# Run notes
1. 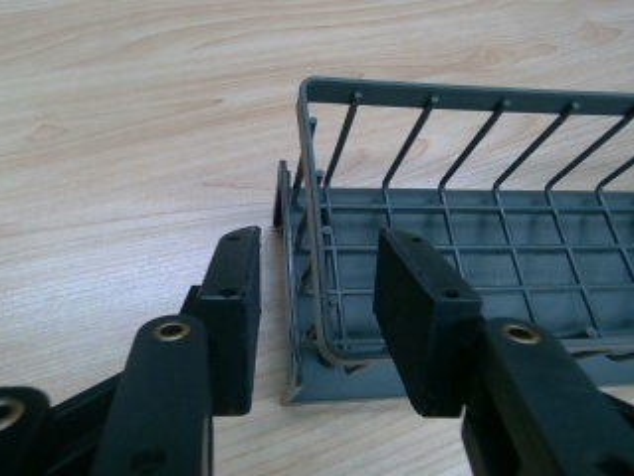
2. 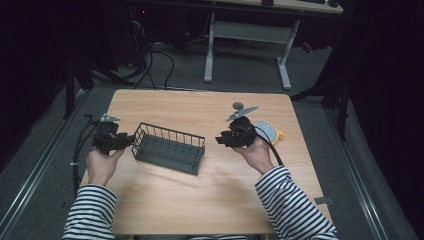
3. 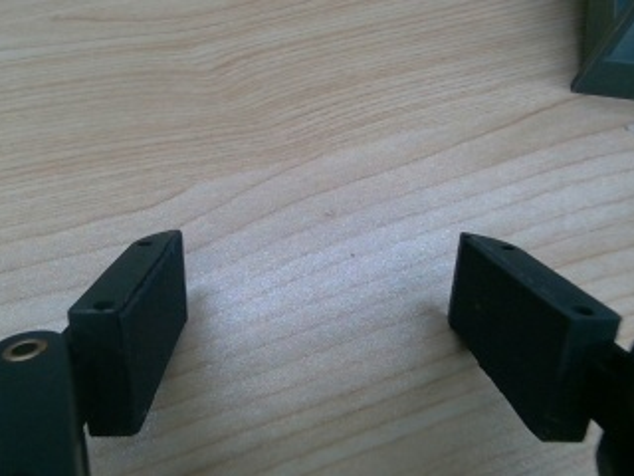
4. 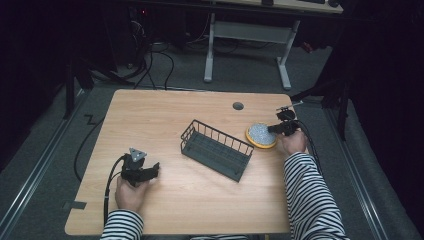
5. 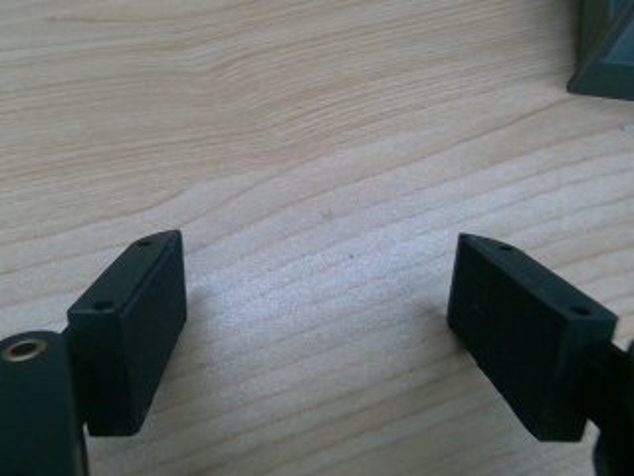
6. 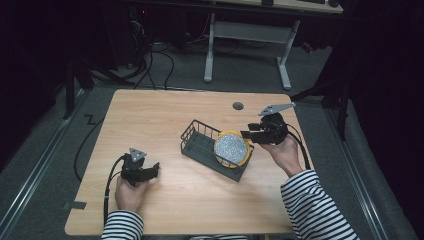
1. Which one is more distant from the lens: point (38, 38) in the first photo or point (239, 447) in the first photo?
Point (38, 38) in the first photo.
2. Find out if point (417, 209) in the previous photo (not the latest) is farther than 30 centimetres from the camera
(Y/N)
N.
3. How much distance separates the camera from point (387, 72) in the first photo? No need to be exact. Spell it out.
Thirty centimetres.
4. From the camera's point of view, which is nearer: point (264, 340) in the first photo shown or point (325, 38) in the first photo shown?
Point (264, 340) in the first photo shown.
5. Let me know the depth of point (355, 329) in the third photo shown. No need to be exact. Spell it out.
Eleven centimetres.
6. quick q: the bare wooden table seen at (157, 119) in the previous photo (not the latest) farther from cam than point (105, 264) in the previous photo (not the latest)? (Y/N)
Y.
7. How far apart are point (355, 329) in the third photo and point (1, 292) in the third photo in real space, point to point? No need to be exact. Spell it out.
Nine centimetres.
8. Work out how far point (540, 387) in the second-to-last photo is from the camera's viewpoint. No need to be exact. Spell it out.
Seven centimetres.
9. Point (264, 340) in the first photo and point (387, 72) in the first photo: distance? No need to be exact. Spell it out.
Twenty centimetres.
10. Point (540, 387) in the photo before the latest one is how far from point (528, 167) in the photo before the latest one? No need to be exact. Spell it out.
Nine centimetres.
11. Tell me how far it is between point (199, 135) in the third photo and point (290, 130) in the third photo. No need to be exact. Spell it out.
Three centimetres.
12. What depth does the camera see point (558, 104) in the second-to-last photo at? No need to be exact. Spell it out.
Fifteen centimetres.
